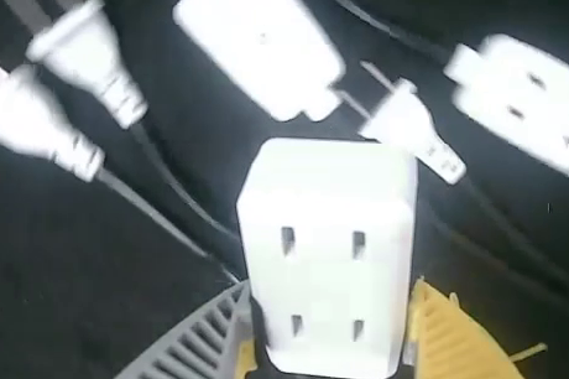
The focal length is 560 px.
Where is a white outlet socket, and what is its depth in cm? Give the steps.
Position in the image: (537, 105)
Opposite edges: (507, 142), (553, 57)
Size in the image = sqrt((553 - 507)**2 + (142 - 57)**2) = 97 px
Real size ~ 3.0 cm
Distance = focal length * real size / size in the image = 560 * 3.0 / 97 = 17.3 cm
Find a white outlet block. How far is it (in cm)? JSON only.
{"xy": [327, 266], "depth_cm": 11.3}
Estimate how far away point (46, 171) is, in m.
0.20
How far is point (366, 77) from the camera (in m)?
0.19
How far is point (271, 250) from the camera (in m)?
0.11
